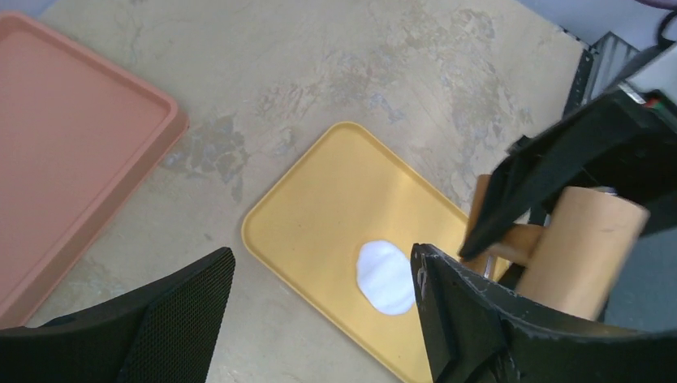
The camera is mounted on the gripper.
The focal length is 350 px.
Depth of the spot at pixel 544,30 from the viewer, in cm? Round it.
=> It's roughly 62 cm from the lens.
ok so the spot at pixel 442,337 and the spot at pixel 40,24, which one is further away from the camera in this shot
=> The spot at pixel 40,24, I'd say.
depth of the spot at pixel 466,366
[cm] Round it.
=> Somewhere near 10 cm.
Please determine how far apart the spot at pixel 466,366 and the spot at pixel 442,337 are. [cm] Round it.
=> Around 2 cm.
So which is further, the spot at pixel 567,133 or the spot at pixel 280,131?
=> The spot at pixel 280,131, it's more distant.
